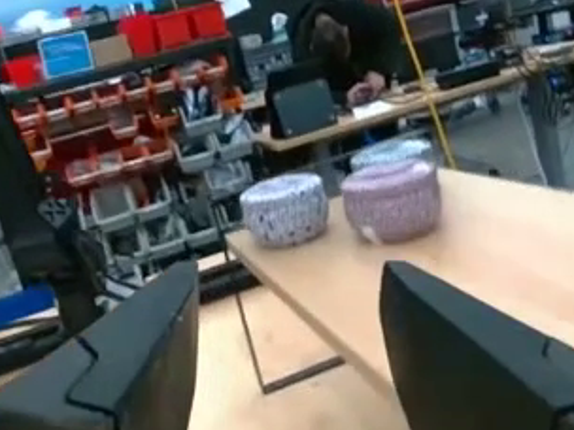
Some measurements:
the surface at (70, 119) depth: 94.9 inches
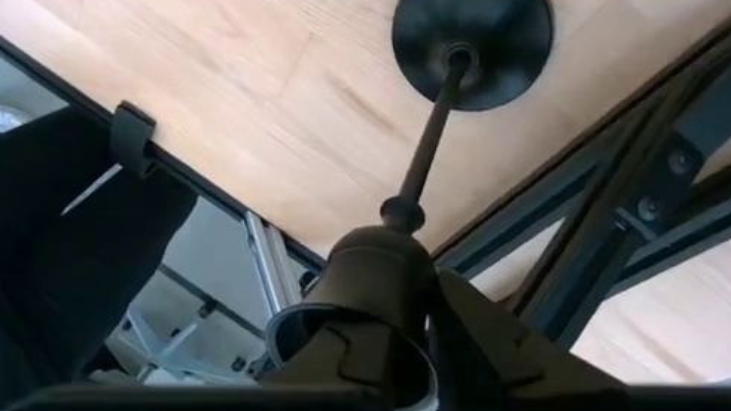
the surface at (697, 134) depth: 6.2 inches
